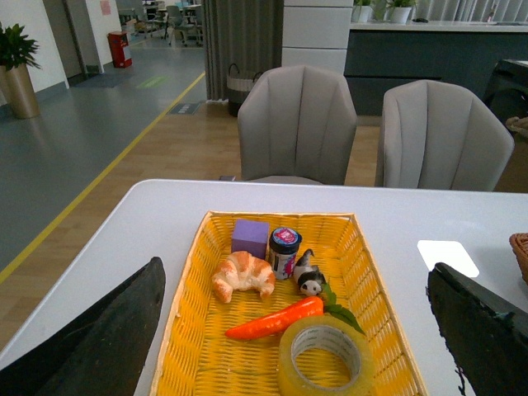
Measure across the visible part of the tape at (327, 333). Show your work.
Physical size ≈ 10.4 cm
Edge pixels: (280, 355), (371, 355)
Size in the image = 371 − 280 = 91 px
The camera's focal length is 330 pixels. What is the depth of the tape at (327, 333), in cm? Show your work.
Depth = focal length × physical size ÷ size in the image = 330 × 10.4 ÷ 91 = 37.7 cm
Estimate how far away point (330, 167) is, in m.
1.25
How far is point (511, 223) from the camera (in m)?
0.70
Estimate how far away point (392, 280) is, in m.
0.55
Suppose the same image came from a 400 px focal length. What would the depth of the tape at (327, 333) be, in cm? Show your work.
Depth = focal length × physical size ÷ size in the image = 400 × 10.4 ÷ 91 = 45.7 cm
